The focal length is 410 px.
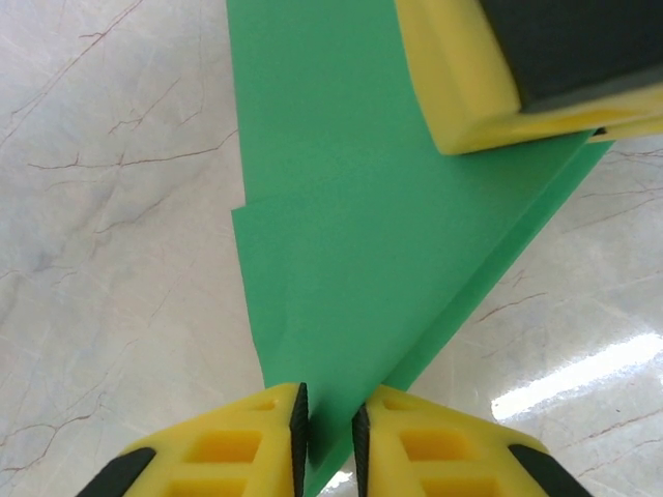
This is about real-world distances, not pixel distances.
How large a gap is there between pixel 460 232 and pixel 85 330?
4.35 inches

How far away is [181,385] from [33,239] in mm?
65

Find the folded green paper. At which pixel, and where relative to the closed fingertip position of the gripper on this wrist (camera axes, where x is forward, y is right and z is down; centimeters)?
(352, 260), offset (0.8, 0.6, -3.3)

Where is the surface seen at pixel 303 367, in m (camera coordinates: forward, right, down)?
(0.106, -0.006, 0.031)

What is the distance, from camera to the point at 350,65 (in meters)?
0.10

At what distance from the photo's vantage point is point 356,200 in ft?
0.33

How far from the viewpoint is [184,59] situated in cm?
11.8

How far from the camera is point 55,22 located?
0.12 metres

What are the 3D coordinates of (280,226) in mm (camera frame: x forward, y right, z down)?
(109, -12, -6)

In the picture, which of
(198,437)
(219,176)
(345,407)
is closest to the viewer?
(198,437)

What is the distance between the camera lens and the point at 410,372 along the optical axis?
107 mm

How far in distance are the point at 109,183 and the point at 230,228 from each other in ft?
0.13

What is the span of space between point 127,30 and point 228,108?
40mm

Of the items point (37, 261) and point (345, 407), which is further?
point (37, 261)

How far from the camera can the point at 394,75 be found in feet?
0.33

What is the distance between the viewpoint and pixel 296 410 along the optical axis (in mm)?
75

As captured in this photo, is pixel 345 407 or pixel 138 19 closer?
pixel 345 407

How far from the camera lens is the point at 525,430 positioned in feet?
0.34
